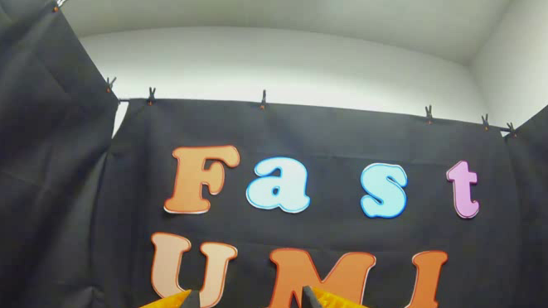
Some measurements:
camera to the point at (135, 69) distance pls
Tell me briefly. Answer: 190.4 centimetres.
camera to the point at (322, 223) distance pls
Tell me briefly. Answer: 83.8 centimetres.
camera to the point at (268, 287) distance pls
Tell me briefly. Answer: 75.7 centimetres.
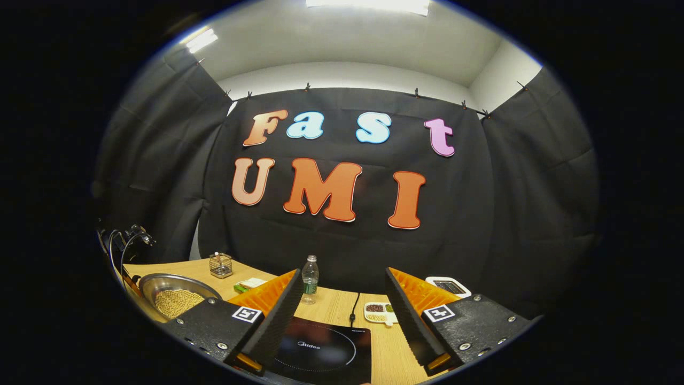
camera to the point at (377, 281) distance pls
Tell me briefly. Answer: 72.4 centimetres.
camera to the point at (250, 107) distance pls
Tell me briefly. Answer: 94.2 centimetres.
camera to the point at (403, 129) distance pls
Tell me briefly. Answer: 78.8 centimetres.
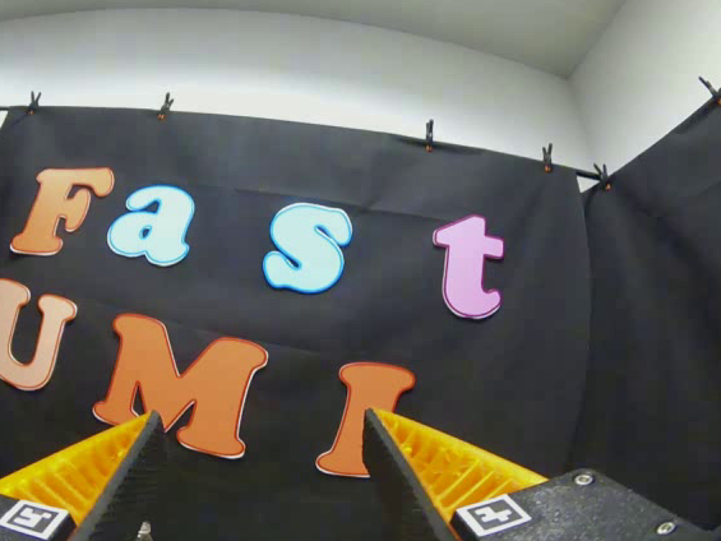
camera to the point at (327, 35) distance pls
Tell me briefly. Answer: 194.8 centimetres.
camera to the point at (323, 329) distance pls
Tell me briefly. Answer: 82.5 centimetres.
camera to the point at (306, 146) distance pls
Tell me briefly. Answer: 97.9 centimetres.
